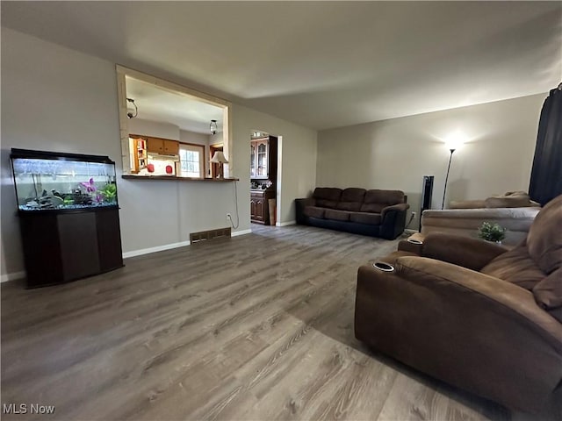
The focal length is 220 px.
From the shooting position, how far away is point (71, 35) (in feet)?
7.48

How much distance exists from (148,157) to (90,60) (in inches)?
134

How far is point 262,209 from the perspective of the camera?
5758 mm

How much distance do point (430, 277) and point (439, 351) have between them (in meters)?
0.37

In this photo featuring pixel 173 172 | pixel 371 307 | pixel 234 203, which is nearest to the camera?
pixel 371 307

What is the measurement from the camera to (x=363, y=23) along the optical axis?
203cm

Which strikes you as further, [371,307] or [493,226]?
[493,226]

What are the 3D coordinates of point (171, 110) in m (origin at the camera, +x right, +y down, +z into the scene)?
(-2.35, -2.16, 4.81)

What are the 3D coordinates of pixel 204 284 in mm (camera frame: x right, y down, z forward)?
(-811, 783, 2361)

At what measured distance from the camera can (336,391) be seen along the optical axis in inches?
46.5

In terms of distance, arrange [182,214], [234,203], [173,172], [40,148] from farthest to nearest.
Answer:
[173,172] → [234,203] → [182,214] → [40,148]

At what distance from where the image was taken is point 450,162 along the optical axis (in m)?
4.42

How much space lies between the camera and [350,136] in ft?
18.7

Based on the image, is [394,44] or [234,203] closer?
[394,44]

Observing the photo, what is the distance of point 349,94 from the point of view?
3.64m

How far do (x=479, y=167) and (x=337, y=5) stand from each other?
4.08 m

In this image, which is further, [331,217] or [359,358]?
[331,217]

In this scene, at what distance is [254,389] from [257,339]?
0.38 metres

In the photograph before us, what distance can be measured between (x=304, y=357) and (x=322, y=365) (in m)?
0.12

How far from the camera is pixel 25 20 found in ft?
6.79

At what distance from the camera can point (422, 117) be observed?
4.64 metres

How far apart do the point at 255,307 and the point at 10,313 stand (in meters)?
1.96

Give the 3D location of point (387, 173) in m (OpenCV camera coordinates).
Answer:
(2.49, -0.87, 5.21)
